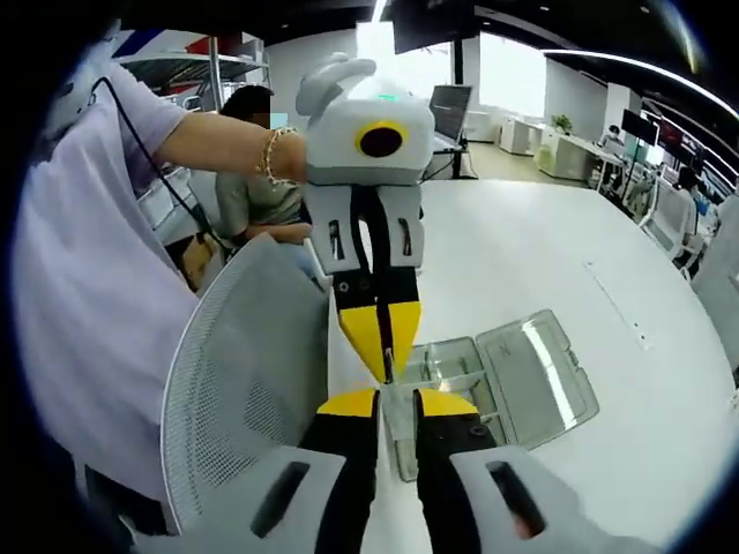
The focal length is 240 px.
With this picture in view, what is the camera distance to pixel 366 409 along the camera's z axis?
88mm

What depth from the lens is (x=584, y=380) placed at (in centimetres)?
20.1

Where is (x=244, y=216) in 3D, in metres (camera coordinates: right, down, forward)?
(-0.560, -0.251, 0.808)

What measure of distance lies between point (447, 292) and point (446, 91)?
868 mm

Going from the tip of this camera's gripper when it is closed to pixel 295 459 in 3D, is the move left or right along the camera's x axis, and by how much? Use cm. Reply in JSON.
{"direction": "left", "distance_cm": 3.8}

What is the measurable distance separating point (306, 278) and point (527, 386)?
14.08 inches

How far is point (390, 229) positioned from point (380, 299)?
46mm

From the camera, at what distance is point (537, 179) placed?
110.59 inches

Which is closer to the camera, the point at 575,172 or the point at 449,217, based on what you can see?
the point at 449,217

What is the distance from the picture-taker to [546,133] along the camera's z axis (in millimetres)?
2737

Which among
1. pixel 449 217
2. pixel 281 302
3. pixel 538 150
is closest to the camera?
pixel 281 302

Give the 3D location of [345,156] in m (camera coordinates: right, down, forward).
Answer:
(-0.023, -0.070, 0.122)

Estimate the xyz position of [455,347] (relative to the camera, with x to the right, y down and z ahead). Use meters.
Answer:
(0.087, 0.086, 0.295)

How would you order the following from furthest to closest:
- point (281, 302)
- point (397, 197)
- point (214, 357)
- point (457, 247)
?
point (457, 247) > point (281, 302) > point (214, 357) > point (397, 197)

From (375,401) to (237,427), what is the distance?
208 mm

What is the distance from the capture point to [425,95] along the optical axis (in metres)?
3.273

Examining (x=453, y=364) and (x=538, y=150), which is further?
(x=538, y=150)

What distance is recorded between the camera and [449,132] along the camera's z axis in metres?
0.768

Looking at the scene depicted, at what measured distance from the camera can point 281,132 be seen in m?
0.200

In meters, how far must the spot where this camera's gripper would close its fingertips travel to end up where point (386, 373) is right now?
0.014

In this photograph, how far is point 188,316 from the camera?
0.196m

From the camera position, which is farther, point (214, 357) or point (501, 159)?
point (501, 159)

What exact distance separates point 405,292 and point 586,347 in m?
0.378

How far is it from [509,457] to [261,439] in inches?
10.63

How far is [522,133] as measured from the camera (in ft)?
11.042

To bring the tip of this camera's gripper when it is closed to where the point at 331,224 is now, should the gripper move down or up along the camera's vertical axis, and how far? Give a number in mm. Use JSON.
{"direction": "up", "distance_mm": 90}

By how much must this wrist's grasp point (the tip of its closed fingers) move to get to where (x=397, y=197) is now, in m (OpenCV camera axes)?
(-0.004, -0.112, 0.032)
